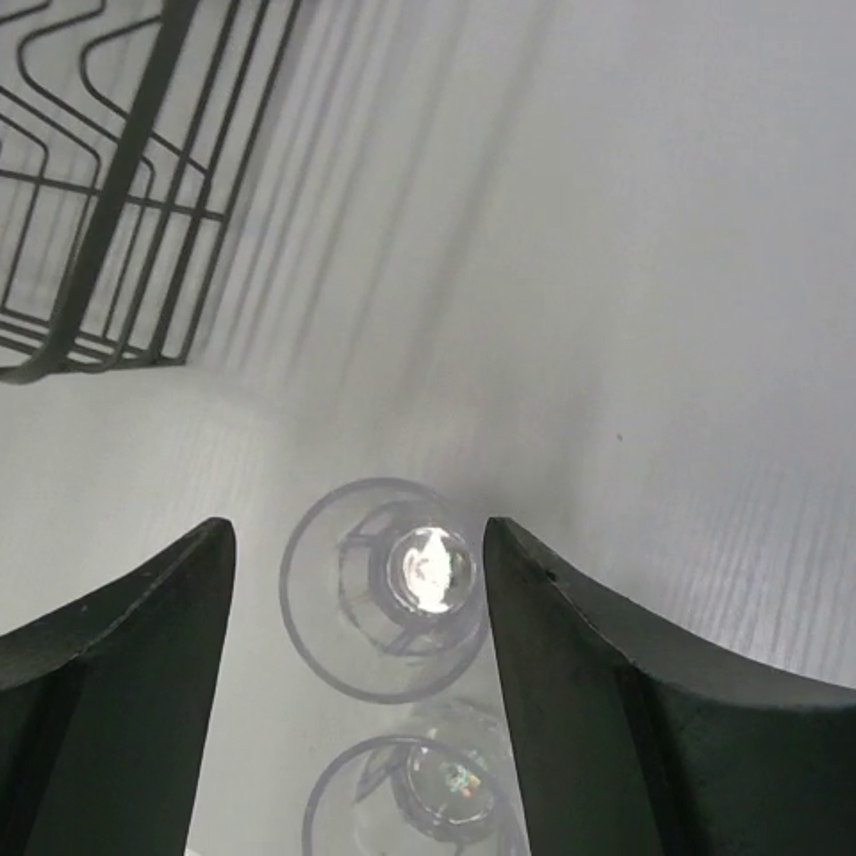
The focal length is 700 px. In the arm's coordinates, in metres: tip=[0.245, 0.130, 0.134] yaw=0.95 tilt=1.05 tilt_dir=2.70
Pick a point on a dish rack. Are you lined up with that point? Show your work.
Dish rack: pixel (27, 168)
Where the gripper would land if it went straight down: (457, 534)
Error right in the image ≈ -0.210 m
Error up in the image ≈ 0.178 m
Image right, in the arm's axes = (cos(yaw), sin(yaw)) = (cos(0.95), sin(0.95)) = (0.582, 0.813)
Image up, in the arm's axes = (-sin(yaw), cos(yaw)) = (-0.813, 0.582)
Move = error right × image right + error up × image up = -0.210 × (0.582, 0.813) + 0.178 × (-0.813, 0.582) = (-0.267, -0.067) m
Goal = tip + move = (0.245, 0.130) + (-0.267, -0.067) = (-0.022, 0.063) m
Length of the move = √((-0.267)² + (-0.067)²) = 0.275 m
Lined up (within 0.02 m)? 0.275 ≥ 0.02, so no
